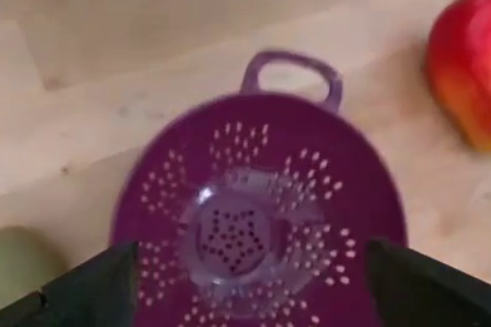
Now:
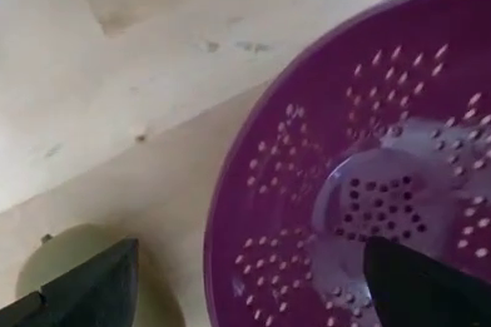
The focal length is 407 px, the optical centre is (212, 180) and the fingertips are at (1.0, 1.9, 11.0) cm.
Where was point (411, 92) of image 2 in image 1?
[251, 153]
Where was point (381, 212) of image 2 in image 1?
[233, 234]
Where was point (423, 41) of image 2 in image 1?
[254, 122]
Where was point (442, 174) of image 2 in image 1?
[273, 210]
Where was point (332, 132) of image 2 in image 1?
[202, 176]
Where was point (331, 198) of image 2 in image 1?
[200, 222]
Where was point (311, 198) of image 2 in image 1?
[186, 221]
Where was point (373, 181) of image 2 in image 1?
[229, 212]
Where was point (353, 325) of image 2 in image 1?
[211, 313]
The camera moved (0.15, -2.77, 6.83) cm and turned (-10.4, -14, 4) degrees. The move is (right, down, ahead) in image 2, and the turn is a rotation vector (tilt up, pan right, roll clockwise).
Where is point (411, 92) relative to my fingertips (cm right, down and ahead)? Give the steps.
In image 1: (251, 153)
Lens distortion: small
Without the rotation = (251, 153) rotated by (10.4, 14, -4) degrees = (354, 66)
Disparity in x = 354 - 411 = -57 px
Pixels from centre = 354 - 212 = 142 px
Depth = (focal length × move right - pixels from centre × move ahead) / disparity = (407 × 0.15 - 142 × 6.83) / (-57) = (61.05 - 969.86) / (-57) = -908.81 / (-57) = 15.9 cm
Right of the camera = (x - centre x) × depth / focal length = (411 - 212) × 15.9 / 407 = 7.8 cm
Down from the camera = (y - centre y) × depth / focal length = (92 - 180) × 15.9 / 407 = -3.4 cm
Offset = (right, down, depth) - fingertips = (7.8, -3.4, 15.9) - (1.0, 1.9, 11.0) = (6.8, -5.3, 4.9) cm
Between the fingers? no
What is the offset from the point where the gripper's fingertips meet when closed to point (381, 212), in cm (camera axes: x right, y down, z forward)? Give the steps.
In image 1: (233, 234)
Lens distortion: small
Without the rotation = (233, 234) rotated by (10.4, 14, -4) degrees = (337, 155)
Disparity in y = 155 - 212 = -57 px
Pixels from centre = 155 - 180 = -25 px
Depth = (focal length × move down - pixels from centre × move ahead) / disparity = (407 × (-2.77) - (-25) × 6.83) / (-57) = (-1127.39 - (-170.75)) / (-57) = -956.64 / (-57) = 16.8 cm
Right of the camera = (x - centre x) × depth / focal length = (381 - 212) × 16.8 / 407 = 7.0 cm
Down from the camera = (y - centre y) × depth / focal length = (212 - 180) × 16.8 / 407 = 1.3 cm
Offset = (right, down, depth) - fingertips = (7.0, 1.3, 16.8) - (1.0, 1.9, 11.0) = (6.0, -0.6, 5.8) cm
Between the fingers? no
